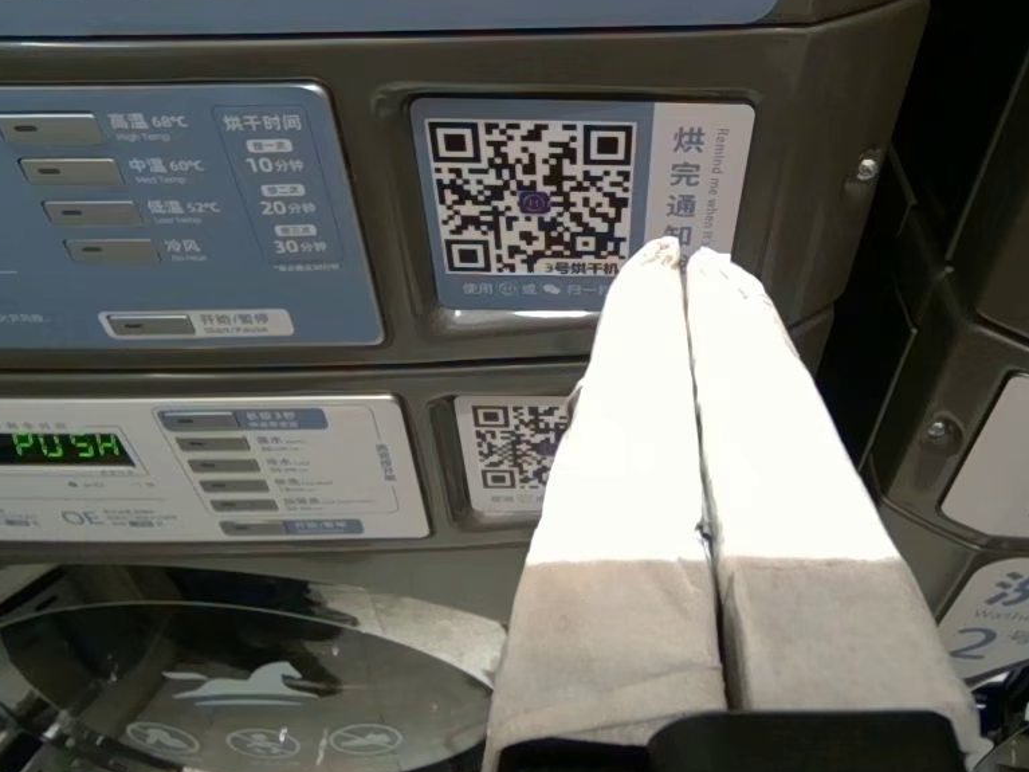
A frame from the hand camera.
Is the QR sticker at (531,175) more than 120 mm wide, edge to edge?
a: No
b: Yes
a
